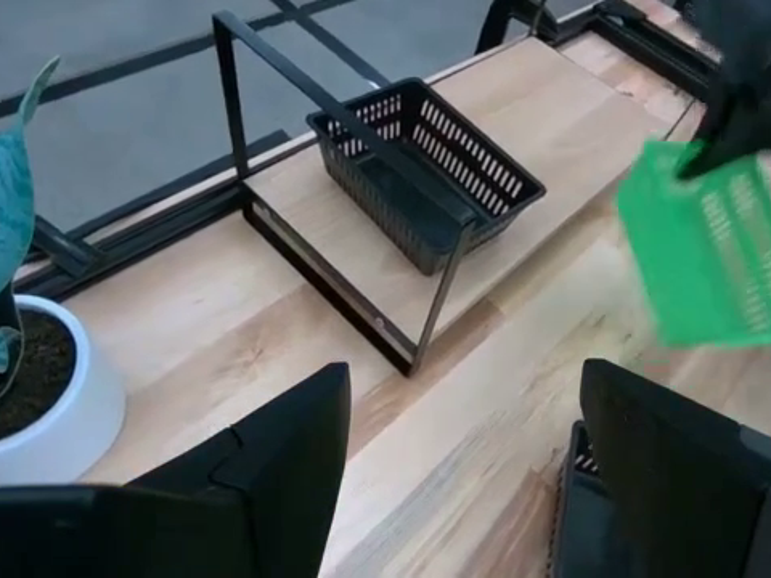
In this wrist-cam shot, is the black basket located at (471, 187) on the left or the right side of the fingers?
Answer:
right
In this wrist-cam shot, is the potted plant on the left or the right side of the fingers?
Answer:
left
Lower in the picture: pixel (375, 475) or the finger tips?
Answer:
pixel (375, 475)
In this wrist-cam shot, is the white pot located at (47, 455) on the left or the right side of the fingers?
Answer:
left
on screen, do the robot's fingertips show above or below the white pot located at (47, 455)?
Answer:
above
